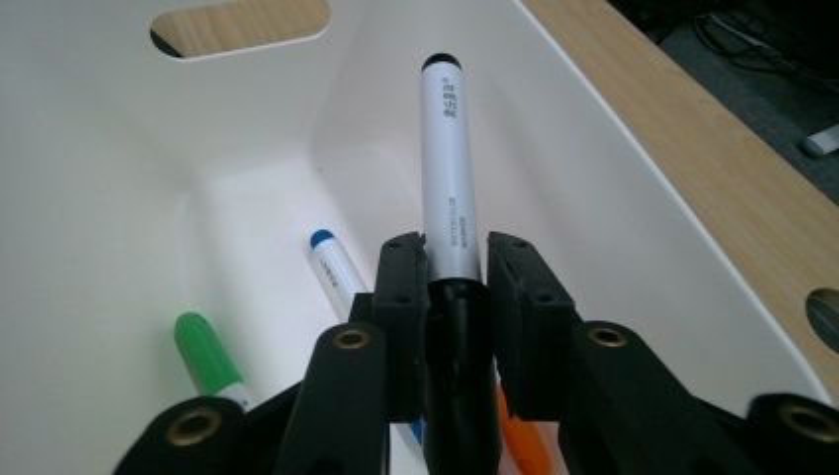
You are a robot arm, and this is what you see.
> depth of the white bin seen at (183, 163)
Measure in centimeters. A rough figure will do.
25
> Measure the width of the green cap seen at (214, 373) from the image. Measure in centimeters. A rough figure will do.
2
> Report the depth value at the green cap seen at (214, 373). Measure in centimeters. A rough figure will do.
20
> What's the end-to-end length of the green cap seen at (214, 373) (centimeters)? A rough figure will do.
4
> What is the Euclidean distance between the green cap seen at (214, 373) and the white bin seen at (183, 163) (centimeters)? A rough figure will do.
12
